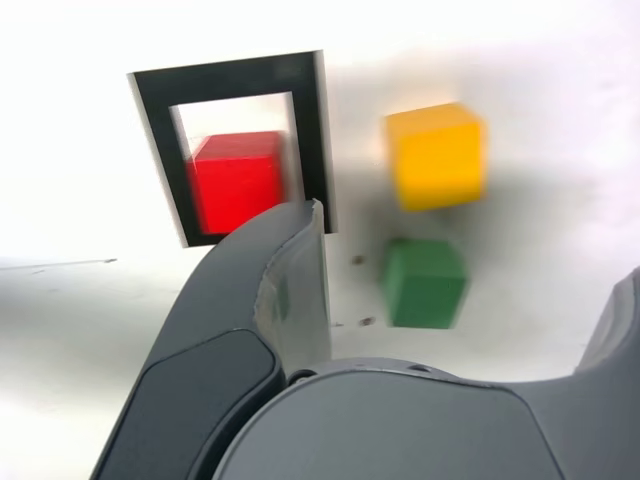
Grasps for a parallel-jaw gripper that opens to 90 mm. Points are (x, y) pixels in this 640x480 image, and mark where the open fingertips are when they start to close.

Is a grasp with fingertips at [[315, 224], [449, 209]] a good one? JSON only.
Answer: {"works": false, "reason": "slips"}

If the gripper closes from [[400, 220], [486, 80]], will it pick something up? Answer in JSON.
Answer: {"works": true}

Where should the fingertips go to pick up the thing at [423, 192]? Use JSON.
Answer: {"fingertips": [[371, 163], [487, 140]]}

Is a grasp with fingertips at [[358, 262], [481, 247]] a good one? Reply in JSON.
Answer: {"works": true}

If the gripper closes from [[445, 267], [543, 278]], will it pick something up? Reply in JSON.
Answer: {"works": false, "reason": "finger_hits_object"}

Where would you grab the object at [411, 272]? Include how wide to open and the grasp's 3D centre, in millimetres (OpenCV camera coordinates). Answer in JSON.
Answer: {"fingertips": [[351, 277], [481, 272]], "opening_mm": 83, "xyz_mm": [64, 22, 249]}

